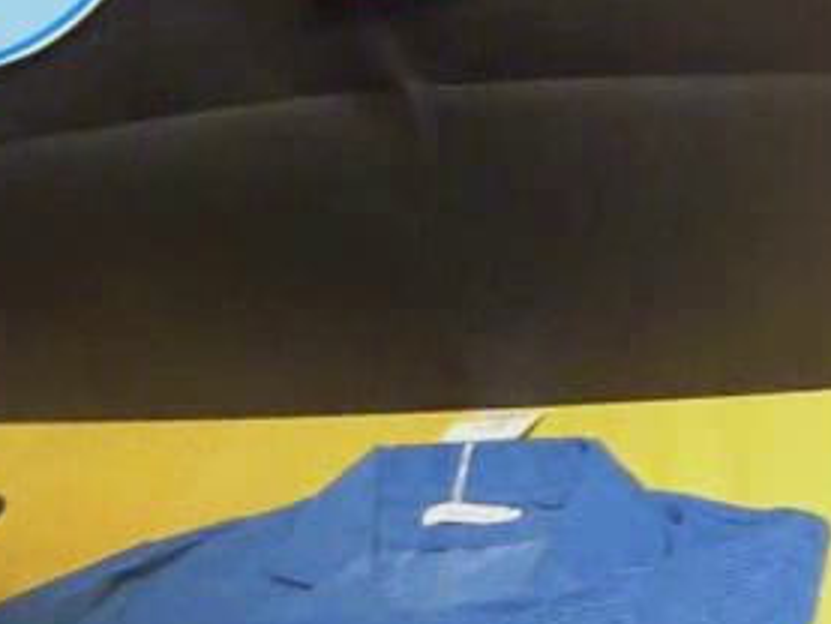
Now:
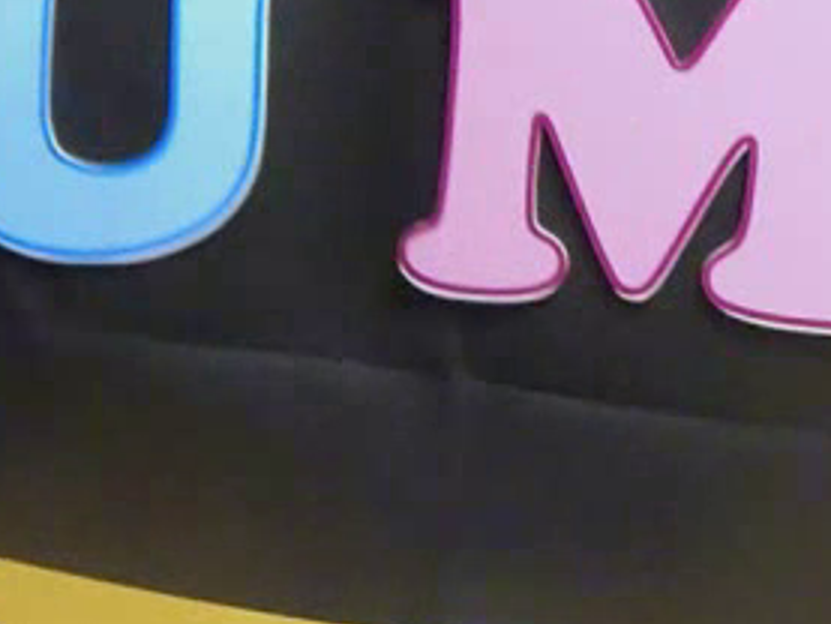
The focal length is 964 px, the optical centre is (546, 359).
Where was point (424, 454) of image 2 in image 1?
[401, 192]
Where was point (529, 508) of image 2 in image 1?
[538, 234]
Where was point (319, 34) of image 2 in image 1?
out of view
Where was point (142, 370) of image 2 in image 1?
[83, 173]
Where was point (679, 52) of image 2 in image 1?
out of view
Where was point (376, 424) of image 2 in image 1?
[339, 169]
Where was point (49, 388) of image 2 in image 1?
[1, 221]
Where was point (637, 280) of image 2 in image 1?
out of view
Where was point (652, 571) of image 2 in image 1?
[702, 289]
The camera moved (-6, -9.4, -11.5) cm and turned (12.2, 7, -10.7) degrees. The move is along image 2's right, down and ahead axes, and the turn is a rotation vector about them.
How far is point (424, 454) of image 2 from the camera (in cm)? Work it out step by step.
In image 1: (401, 192)
Lens distortion: too large to triangulate
Depth ≈ 70.5 cm
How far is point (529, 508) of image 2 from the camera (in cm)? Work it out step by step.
In image 1: (538, 234)
Lens distortion: too large to triangulate
Depth ≈ 71.2 cm
